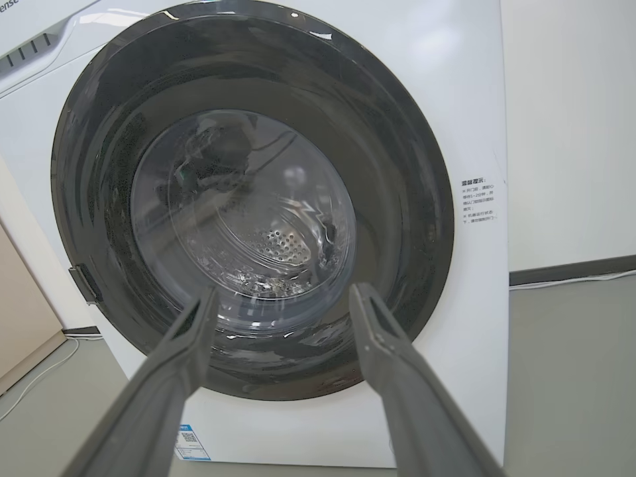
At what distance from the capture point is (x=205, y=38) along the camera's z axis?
1.053 ft

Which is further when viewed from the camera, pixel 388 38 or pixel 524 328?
pixel 524 328

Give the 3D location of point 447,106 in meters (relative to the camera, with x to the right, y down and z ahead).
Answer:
(0.125, -0.127, 0.342)

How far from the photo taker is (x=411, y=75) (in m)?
0.335

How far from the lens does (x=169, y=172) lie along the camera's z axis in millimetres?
414

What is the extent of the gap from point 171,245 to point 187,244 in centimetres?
2.5

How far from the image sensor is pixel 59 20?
0.352 metres

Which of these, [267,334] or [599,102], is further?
[599,102]

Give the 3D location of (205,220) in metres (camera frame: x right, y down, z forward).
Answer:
(-0.160, -0.025, 0.451)

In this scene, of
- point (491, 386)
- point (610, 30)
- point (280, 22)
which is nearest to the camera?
point (280, 22)

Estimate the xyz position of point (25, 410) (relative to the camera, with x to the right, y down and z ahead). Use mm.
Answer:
(-1000, 587, 942)

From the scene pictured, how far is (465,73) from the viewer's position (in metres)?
0.331

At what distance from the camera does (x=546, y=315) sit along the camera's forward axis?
0.860m

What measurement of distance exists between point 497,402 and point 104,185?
608 mm

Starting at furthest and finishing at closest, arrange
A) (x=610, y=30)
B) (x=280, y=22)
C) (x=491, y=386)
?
(x=610, y=30)
(x=491, y=386)
(x=280, y=22)

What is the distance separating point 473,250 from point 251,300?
29.2 centimetres

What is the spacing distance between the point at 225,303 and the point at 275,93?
29.1 centimetres

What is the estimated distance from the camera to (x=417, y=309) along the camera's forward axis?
0.394m

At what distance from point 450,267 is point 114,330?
1.637 feet

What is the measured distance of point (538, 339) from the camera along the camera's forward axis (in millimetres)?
780

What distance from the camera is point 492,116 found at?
34.1cm

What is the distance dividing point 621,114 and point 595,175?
0.153 metres

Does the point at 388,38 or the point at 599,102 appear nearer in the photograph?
the point at 388,38
